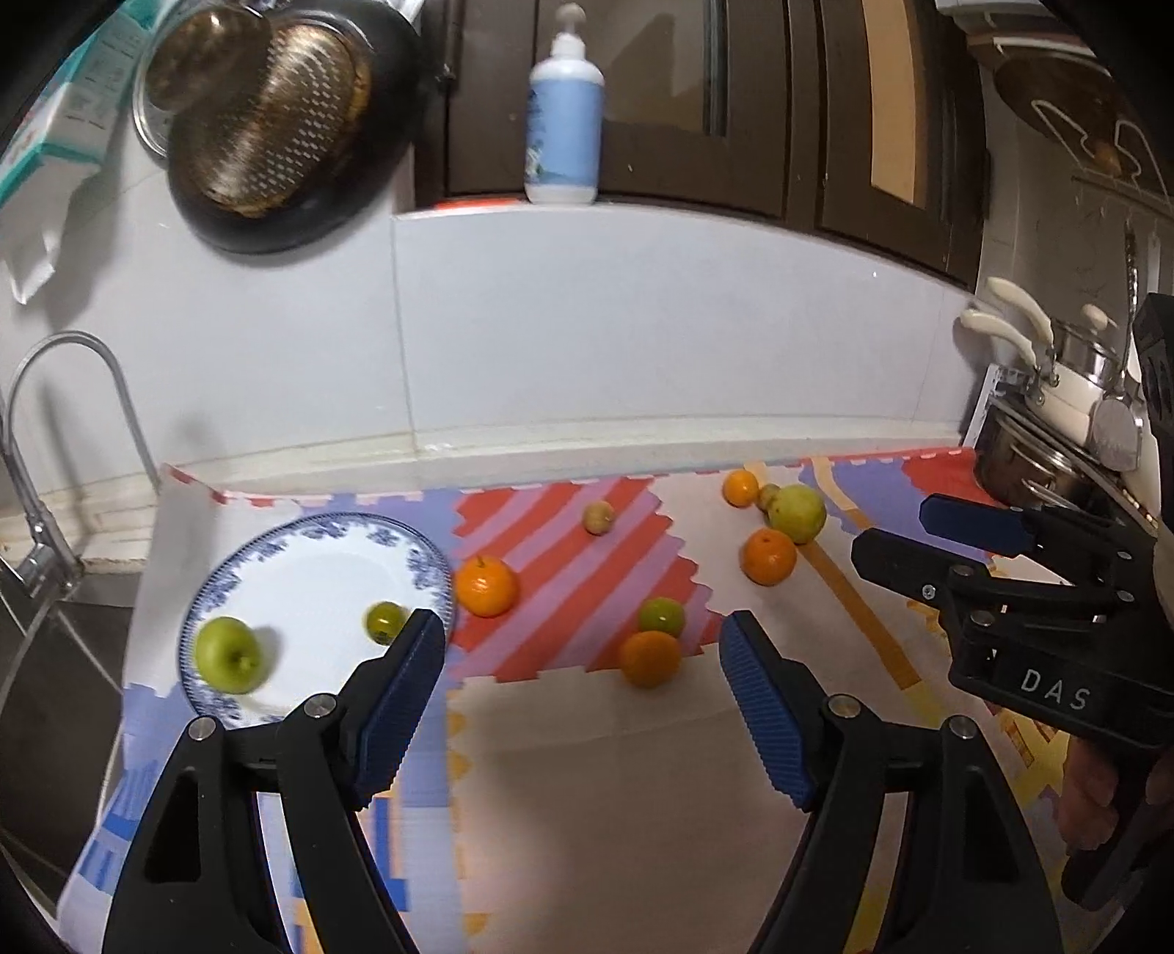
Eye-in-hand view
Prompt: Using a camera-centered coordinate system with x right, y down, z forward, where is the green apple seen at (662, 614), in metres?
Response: (0.049, 0.070, 0.266)

